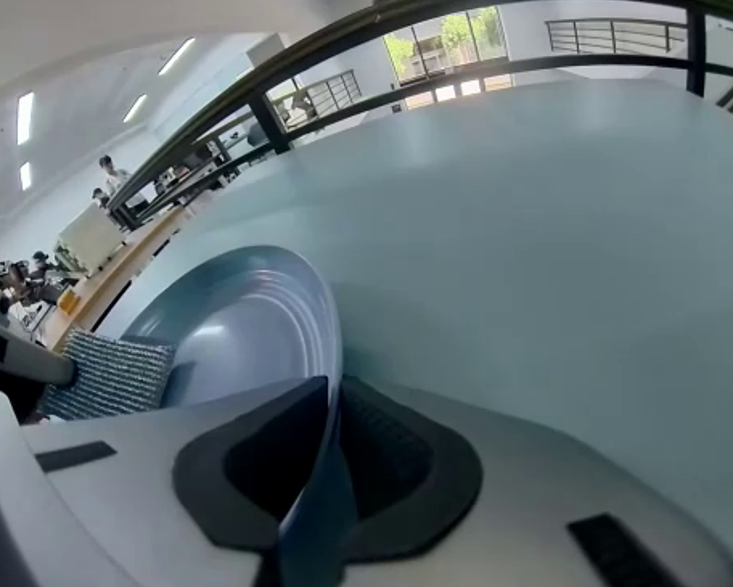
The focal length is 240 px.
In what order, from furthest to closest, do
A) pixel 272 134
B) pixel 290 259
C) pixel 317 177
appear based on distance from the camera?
pixel 272 134 > pixel 317 177 > pixel 290 259

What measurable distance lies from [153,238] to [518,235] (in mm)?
1159

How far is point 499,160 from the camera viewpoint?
0.222 meters

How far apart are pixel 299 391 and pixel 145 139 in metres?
7.934

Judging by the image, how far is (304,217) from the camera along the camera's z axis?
277mm

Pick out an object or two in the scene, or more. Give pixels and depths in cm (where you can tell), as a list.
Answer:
- scrubber [111, 377]
- plate [238, 319]: 18.1 cm

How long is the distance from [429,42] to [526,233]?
6.987 metres

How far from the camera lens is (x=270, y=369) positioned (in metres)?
0.151

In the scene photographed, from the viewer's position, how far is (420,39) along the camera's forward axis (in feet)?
12.602

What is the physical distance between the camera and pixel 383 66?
4658 millimetres

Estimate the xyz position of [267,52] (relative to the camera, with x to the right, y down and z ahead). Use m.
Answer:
(-1.831, -4.729, 3.131)

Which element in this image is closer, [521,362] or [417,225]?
[521,362]

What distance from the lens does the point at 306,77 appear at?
368.3 cm

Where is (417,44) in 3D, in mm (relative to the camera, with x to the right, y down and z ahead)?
(1404, -5677, 3920)

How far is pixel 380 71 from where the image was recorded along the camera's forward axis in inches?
187.87

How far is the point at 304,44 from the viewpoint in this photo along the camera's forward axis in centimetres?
42.6

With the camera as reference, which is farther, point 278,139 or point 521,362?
point 278,139

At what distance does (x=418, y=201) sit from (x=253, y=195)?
0.361 meters
